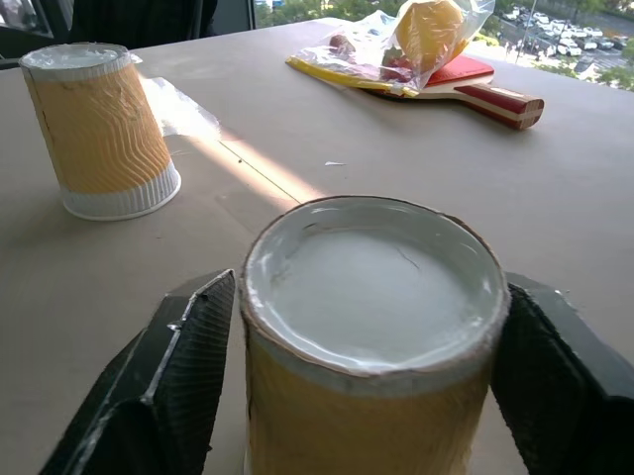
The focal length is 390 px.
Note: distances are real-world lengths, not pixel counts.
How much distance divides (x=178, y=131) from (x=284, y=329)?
33.4 centimetres

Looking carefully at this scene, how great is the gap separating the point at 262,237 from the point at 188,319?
2.5 cm

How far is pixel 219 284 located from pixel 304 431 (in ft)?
0.119

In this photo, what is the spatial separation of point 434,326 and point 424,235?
0.082 ft

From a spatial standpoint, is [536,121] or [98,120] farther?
[536,121]

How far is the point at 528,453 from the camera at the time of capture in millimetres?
73

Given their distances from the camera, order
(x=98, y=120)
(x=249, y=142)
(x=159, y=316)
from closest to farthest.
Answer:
(x=159, y=316) → (x=98, y=120) → (x=249, y=142)

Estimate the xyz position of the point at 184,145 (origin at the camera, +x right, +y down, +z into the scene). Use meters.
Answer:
(-0.107, -0.080, 0.340)

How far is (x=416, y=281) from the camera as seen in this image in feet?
0.266

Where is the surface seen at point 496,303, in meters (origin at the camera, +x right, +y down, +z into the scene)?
(0.035, 0.012, 0.075)

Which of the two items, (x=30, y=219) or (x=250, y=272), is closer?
(x=250, y=272)

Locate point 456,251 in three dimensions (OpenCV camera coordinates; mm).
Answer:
(31, 3, 85)

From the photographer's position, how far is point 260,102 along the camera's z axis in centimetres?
41.3

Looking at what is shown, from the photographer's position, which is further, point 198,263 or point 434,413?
point 198,263

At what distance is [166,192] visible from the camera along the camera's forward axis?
10.78 inches

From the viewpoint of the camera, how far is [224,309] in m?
0.095

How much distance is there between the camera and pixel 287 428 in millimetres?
78

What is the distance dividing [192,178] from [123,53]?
0.095 m

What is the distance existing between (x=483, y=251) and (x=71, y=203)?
0.259m

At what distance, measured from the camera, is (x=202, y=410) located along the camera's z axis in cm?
7.4

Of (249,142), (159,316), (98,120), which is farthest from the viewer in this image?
(249,142)

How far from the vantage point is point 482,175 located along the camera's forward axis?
0.995 feet

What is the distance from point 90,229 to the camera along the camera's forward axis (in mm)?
247
